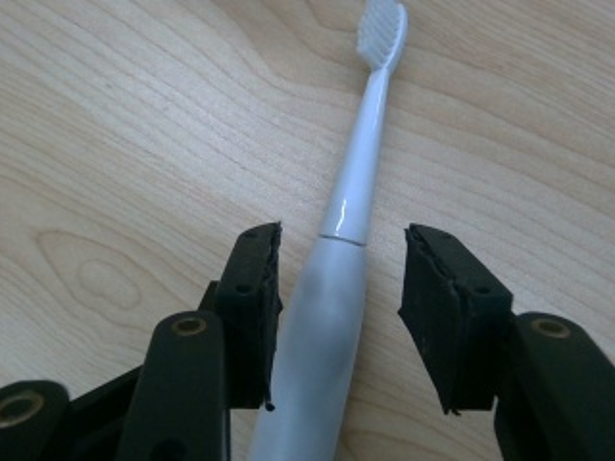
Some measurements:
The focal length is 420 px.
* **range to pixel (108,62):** 15.3 centimeters
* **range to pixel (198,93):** 15.0 centimeters
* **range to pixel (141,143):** 15.0 centimeters
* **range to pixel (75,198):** 14.9 centimeters
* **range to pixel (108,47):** 15.4 centimeters
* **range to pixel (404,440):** 13.4 centimeters
